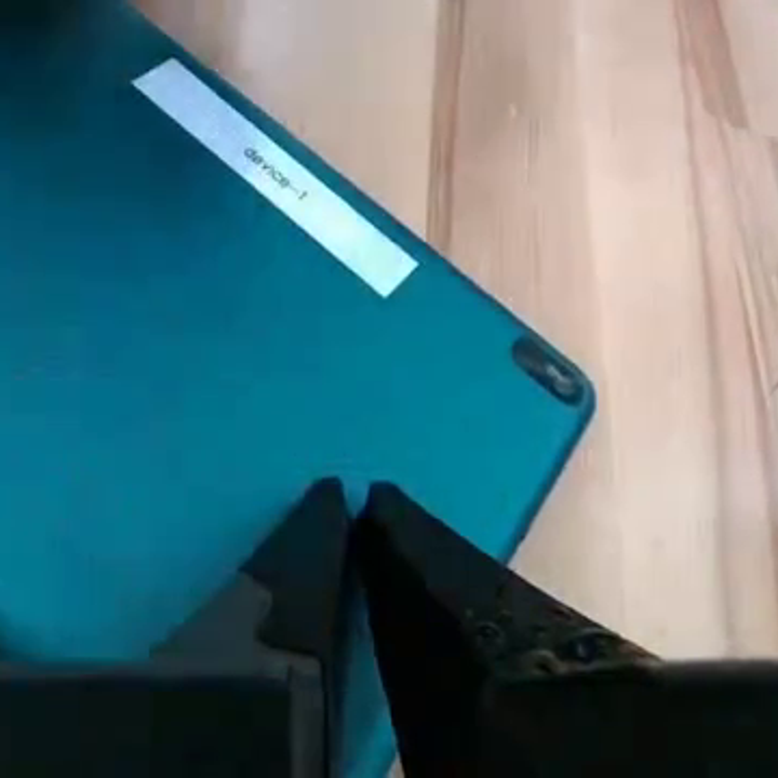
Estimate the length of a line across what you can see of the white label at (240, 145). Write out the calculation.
Physical size ≈ 6.6 cm
Opposite edges: (151, 71), (403, 282)
Size in pixels = √((403 - 151)² + (282 - 71)²) = 329 px
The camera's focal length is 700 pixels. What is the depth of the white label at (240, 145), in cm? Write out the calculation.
Depth = focal length × physical size / size in pixels = 700 × 6.6 / 329 = 14.0 cm
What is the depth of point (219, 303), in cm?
12.6
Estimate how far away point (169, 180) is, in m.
0.13
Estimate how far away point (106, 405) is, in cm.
11.4
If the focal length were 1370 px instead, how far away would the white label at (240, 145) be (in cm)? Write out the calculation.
Depth = focal length × physical size / size in pixels = 1370 × 6.6 / 329 = 27.5 cm
